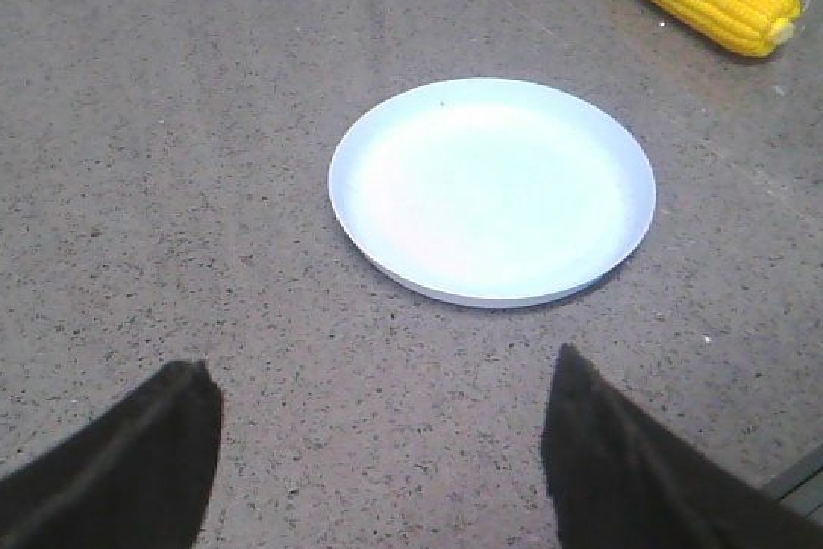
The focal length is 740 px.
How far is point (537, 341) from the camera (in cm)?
36.8
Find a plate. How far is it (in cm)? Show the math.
Position in the image: (494, 193)
Endpoints: (329, 192), (655, 192)
Span in the image = 655 - 329 = 326 px
Physical span ≈ 18.1 cm
Depth = focal length · physical span / span in the image = 740 · 18.1 / 326 = 41.1 cm
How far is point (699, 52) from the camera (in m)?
0.533
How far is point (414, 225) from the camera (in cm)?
41.7
